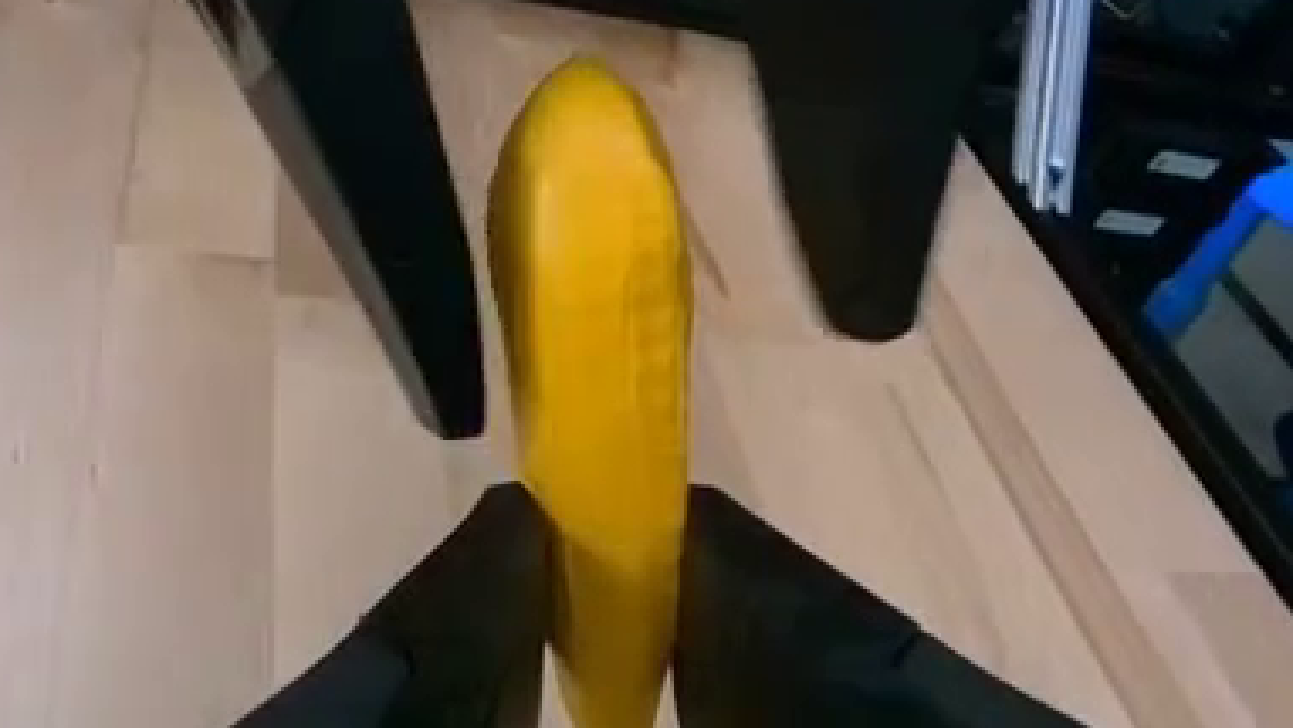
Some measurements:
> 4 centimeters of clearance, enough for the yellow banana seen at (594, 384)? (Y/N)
Y
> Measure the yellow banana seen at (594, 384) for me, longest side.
roughly 6.4 centimeters
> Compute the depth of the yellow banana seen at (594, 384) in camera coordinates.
roughly 9.6 centimeters
